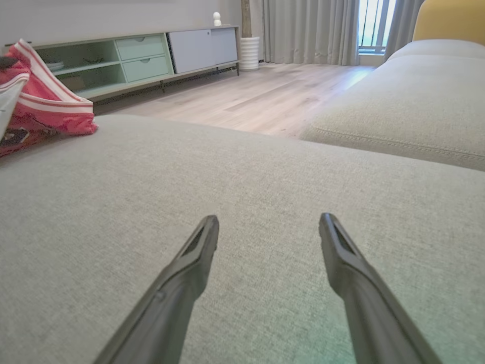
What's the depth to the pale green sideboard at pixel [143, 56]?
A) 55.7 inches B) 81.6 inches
B) 81.6 inches
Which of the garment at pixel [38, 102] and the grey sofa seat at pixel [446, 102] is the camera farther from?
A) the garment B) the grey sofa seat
B) the grey sofa seat
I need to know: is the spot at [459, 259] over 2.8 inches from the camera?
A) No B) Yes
B) Yes
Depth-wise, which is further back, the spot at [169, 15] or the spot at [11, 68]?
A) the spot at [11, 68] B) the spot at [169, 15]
B) the spot at [169, 15]
